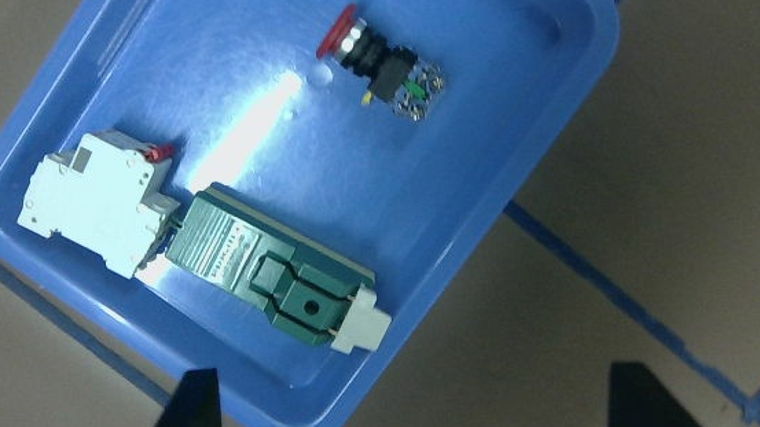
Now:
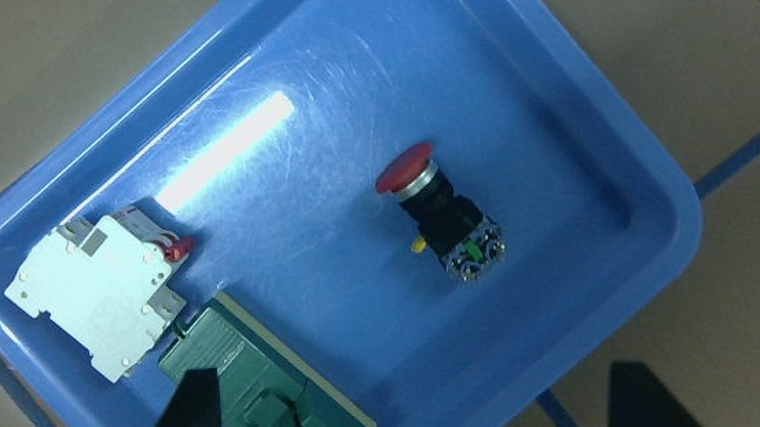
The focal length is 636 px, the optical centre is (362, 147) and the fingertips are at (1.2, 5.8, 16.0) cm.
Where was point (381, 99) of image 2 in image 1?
out of view
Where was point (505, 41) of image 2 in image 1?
out of view
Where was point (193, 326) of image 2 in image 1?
[187, 215]
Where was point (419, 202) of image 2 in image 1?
[356, 57]
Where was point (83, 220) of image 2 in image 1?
[71, 149]
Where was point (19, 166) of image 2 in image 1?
[8, 119]
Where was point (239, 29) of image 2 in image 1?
out of view
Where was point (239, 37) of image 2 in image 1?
out of view
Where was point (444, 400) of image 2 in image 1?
[425, 233]
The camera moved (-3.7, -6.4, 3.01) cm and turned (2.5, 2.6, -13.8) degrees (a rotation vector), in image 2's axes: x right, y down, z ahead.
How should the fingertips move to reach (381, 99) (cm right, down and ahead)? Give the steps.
Same point in image 1: out of view, so can't triangulate
Depth by eye ≈ 34.5 cm
Right of the camera = (x - centre x) * depth / focal length = (381 - 362) * 34.5 / 636 = 1.0 cm
Down from the camera = (y - centre y) * depth / focal length = (99 - 147) * 34.5 / 636 = -2.6 cm
From the fingertips = (right, down, depth) - fingertips = (1.0, -2.6, 34.5) - (1.2, 5.8, 16.0) = (-0.2, -8.4, 18.5) cm
Would closing now pinch that exact spot? no
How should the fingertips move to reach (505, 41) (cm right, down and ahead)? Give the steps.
Same point in image 1: out of view, so can't triangulate
Depth by eye ≈ 33.2 cm
Right of the camera = (x - centre x) * depth / focal length = (505 - 362) * 33.2 / 636 = 7.5 cm
Down from the camera = (y - centre y) * depth / focal length = (41 - 147) * 33.2 / 636 = -5.5 cm
From the fingertips = (right, down, depth) - fingertips = (7.5, -5.5, 33.2) - (1.2, 5.8, 16.0) = (6.3, -11.3, 17.2) cm
Would closing now pinch that exact spot? no
